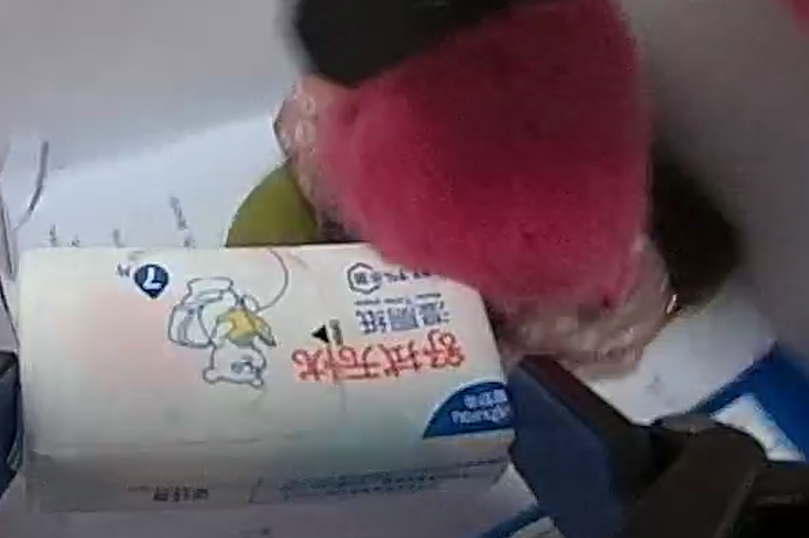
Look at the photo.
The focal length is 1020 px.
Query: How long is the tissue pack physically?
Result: 0.076 metres
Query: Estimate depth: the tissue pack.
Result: 0.155 metres
